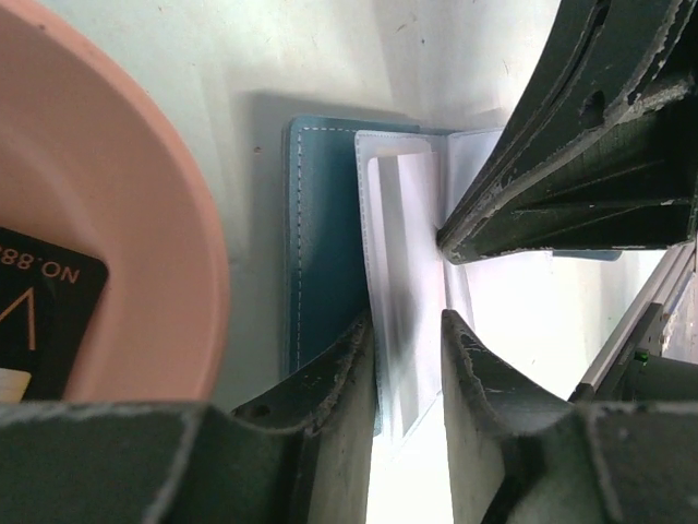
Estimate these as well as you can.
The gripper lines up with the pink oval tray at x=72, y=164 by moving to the left.
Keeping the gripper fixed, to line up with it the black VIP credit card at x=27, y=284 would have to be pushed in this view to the right.
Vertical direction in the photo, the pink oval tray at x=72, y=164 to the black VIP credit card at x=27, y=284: down.
